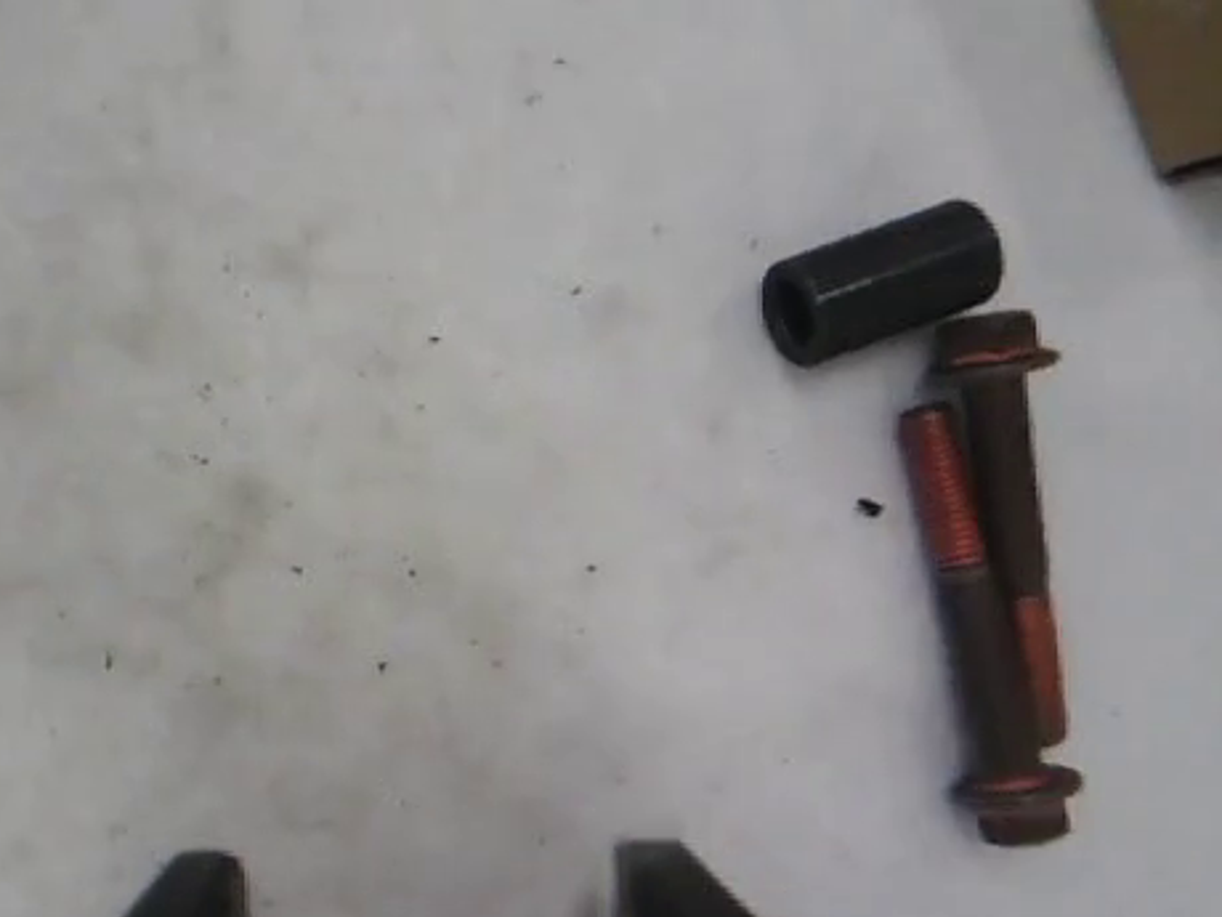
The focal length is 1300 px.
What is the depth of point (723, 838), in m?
0.22
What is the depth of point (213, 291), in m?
0.20
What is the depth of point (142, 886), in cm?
20.0
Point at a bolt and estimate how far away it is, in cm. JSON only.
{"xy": [1018, 796], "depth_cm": 21.7}
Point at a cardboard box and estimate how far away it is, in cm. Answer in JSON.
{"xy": [1196, 59], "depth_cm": 21.3}
